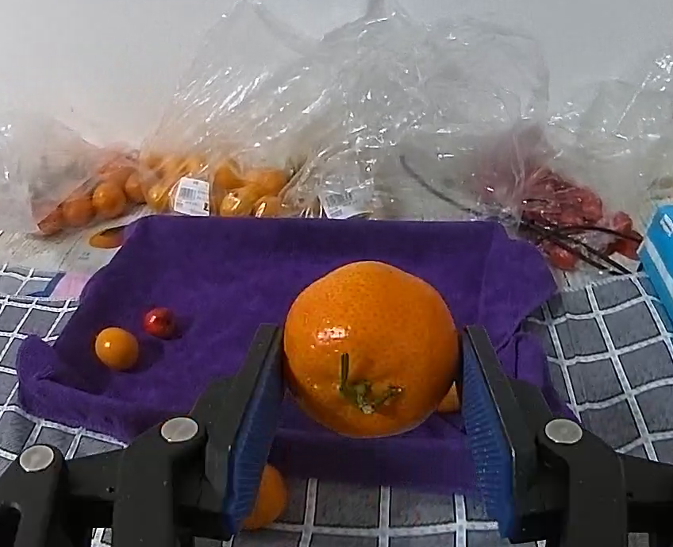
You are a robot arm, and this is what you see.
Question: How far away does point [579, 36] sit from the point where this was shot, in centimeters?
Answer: About 41.4 centimeters.

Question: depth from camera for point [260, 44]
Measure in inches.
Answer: About 16.0 inches.

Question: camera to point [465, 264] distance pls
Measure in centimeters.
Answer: About 38.7 centimeters.

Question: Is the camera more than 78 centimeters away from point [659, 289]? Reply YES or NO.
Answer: NO.

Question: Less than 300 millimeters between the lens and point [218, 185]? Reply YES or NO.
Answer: NO.

